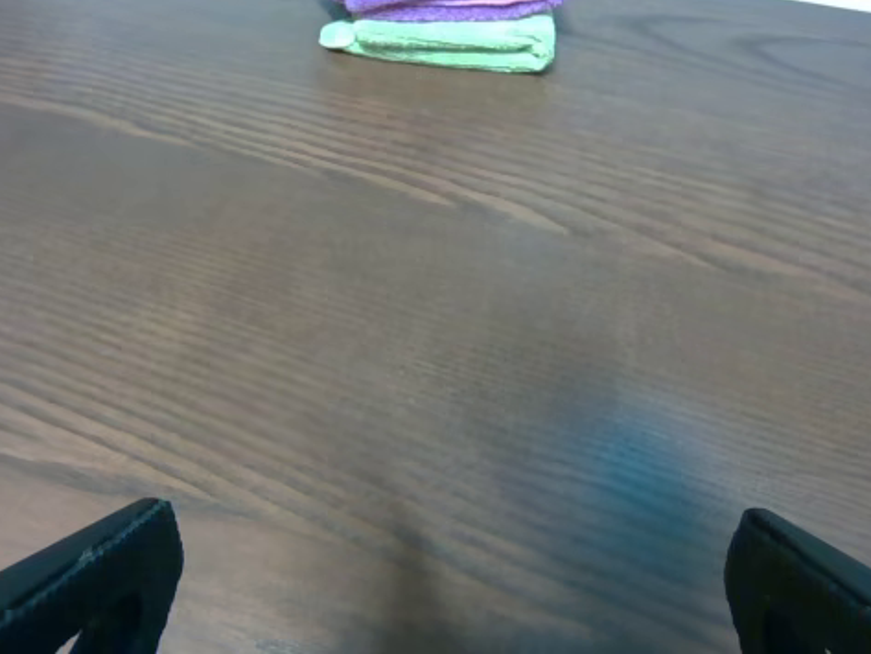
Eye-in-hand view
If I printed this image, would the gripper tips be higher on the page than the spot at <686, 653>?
Yes.

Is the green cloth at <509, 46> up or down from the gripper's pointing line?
You'd move up.

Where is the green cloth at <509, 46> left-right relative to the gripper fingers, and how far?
It's 3.8 cm to the right.

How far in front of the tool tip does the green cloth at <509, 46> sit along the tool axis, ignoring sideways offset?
Roughly 36.1 cm.

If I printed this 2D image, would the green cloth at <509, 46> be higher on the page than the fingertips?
Yes.

